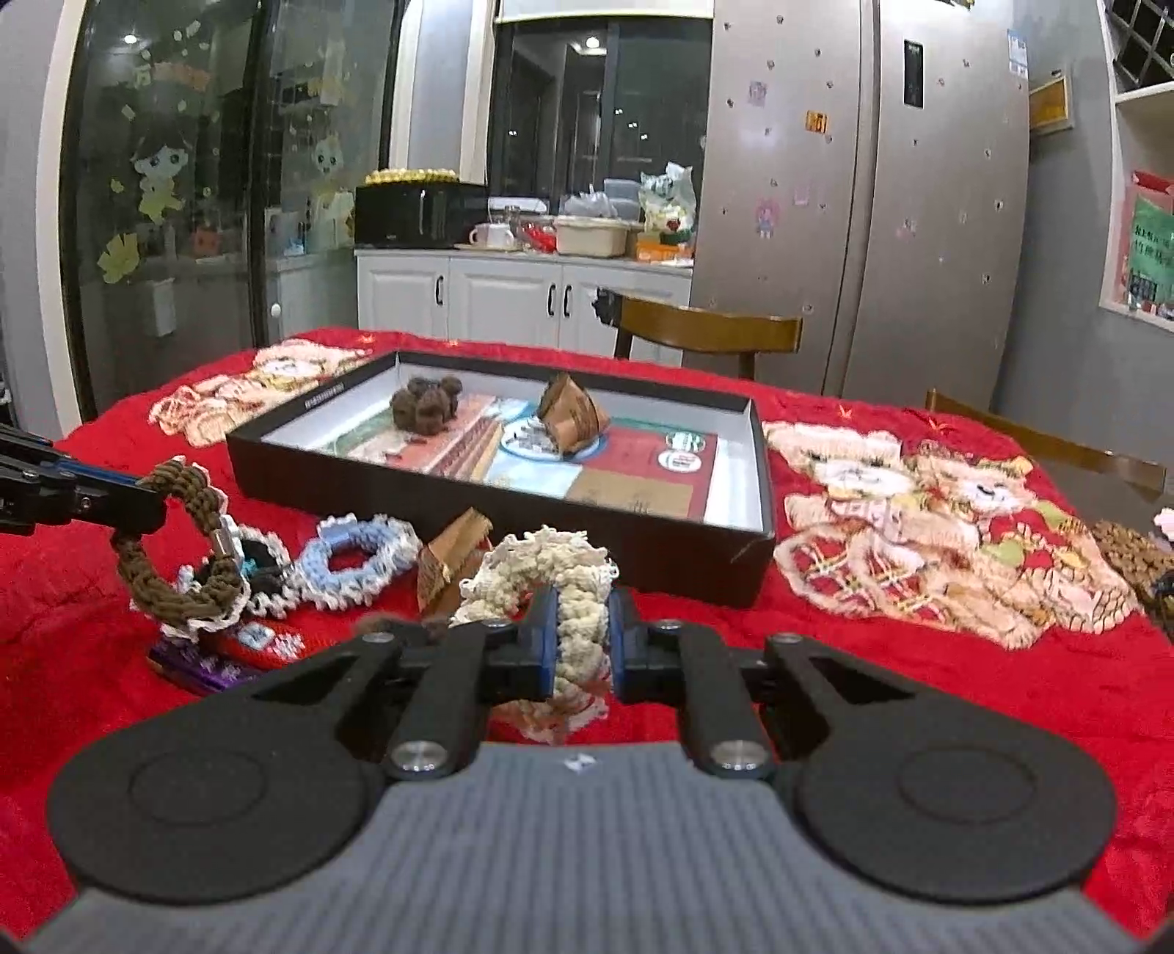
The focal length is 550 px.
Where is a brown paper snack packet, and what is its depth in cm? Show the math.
Position in the image: (572, 419)
Opposite edges: (544, 391), (591, 441)
Apparent span = sqrt((591 - 544)^2 + (441 - 391)^2) = 69 px
Real span ≈ 4.9 cm
Distance = focal length * real span / apparent span = 550 * 4.9 / 69 = 39.1 cm
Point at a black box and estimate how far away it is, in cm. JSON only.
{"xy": [719, 561], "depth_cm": 24.1}
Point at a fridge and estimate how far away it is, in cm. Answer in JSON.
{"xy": [866, 180], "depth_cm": 112.1}
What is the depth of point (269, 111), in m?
1.405
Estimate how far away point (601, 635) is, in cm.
13.8
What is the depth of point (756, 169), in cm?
119.6
